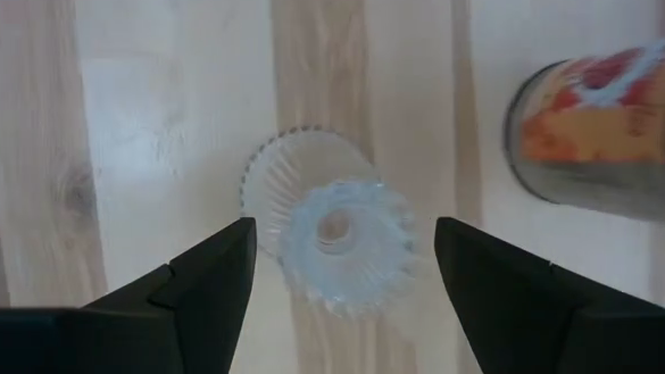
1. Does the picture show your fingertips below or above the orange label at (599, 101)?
below
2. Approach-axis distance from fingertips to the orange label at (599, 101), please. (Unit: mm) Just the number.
54
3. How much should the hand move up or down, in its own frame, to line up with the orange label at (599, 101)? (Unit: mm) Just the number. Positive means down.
-31
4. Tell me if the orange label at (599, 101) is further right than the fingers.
yes
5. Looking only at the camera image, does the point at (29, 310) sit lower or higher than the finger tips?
lower
